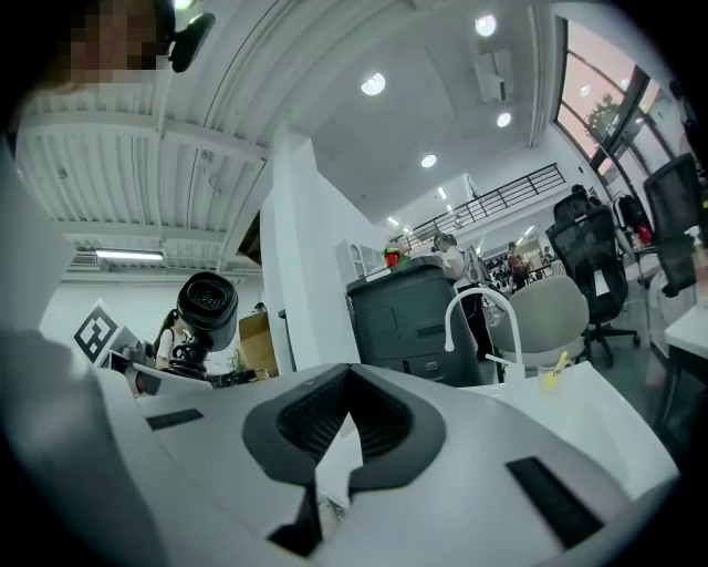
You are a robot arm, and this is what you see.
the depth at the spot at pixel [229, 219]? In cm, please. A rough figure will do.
206 centimetres
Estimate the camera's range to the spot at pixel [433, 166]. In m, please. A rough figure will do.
4.74 metres
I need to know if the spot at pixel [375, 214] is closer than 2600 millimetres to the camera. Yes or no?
no
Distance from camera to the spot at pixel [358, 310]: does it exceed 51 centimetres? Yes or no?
yes
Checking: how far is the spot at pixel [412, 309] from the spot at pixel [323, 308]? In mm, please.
405 millimetres
